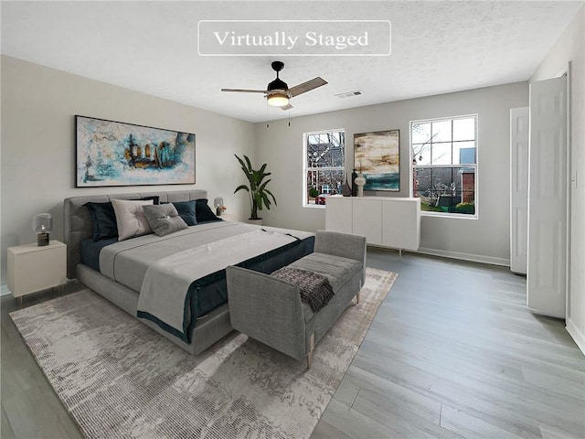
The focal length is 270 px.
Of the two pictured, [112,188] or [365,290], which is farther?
[112,188]

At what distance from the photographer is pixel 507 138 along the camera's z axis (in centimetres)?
389

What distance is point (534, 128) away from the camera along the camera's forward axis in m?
2.51

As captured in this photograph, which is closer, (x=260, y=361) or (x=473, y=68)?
(x=260, y=361)

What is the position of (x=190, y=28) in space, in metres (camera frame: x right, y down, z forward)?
(-0.94, -1.75, 2.46)

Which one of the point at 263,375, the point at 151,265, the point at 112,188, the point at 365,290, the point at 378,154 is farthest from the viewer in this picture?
the point at 378,154

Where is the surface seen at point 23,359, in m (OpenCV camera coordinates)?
(-1.98, 1.03, 1.97)

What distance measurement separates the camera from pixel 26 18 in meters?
2.29

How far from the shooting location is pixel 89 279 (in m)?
3.11

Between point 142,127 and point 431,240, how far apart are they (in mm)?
5050

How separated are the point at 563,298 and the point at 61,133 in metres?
5.74

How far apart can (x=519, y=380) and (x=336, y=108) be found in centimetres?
471

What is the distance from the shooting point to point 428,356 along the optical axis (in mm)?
2004

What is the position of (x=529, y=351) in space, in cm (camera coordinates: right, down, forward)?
(180, 100, 203)

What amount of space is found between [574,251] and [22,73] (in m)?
5.77

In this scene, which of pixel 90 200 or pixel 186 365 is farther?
pixel 90 200

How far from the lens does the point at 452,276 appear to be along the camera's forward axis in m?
3.60

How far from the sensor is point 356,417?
58.9 inches

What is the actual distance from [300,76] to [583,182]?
305 centimetres

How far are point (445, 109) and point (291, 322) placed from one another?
14.2ft

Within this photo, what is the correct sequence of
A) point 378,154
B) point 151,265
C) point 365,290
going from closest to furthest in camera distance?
point 151,265
point 365,290
point 378,154

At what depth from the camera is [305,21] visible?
2344 mm

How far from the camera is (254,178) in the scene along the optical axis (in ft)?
19.4
